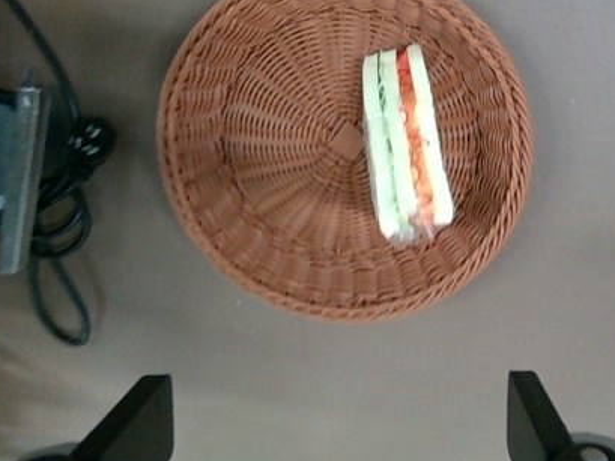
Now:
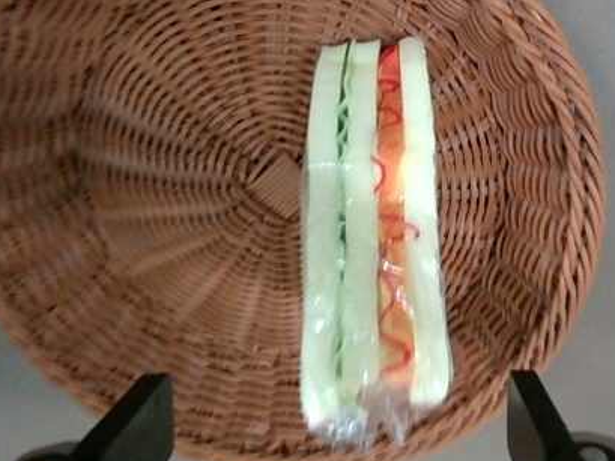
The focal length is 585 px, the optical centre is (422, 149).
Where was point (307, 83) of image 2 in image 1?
[357, 78]
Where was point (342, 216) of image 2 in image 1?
[388, 139]
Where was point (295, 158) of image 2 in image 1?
[354, 123]
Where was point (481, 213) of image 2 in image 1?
[467, 146]
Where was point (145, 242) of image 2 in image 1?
[268, 188]
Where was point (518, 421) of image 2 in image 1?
on the gripper
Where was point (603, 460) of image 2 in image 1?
on the gripper
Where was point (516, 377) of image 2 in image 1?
on the gripper
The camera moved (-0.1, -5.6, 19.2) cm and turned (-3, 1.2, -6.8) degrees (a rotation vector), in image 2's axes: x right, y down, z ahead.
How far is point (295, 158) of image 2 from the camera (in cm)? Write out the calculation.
Same point in image 1: (354, 123)
Lens distortion: small
Without the rotation = (354, 123) rotated by (3, -1.2, 6.8) degrees = (347, 84)
Shift in y = 84 − 158 = -74 px
Pixels from centre = 84 − 149 = -65 px
Depth = (focal length × move down − pixels from centre × move ahead) ÷ shift = (585 × (-5.6) − (-65) × 19.2) ÷ (-74) = (-3276 − (-1248)) ÷ (-74) = -2028 ÷ (-74) = 27.4 cm
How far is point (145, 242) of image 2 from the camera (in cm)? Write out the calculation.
Same point in image 1: (268, 188)
Lens distortion: small
Without the rotation = (268, 188) rotated by (3, -1.2, 6.8) degrees = (253, 138)
Shift in x = 253 − 145 = 108 px
Pixels from centre = 253 − 422 = -169 px
Depth = (focal length × move right − pixels from centre × move ahead) ÷ shift = (585 × (-0.1) − (-169) × 19.2) ÷ 108 = (-58.5 − (-3244.8)) ÷ 108 = 3186.3 ÷ 108 = 29.5 cm
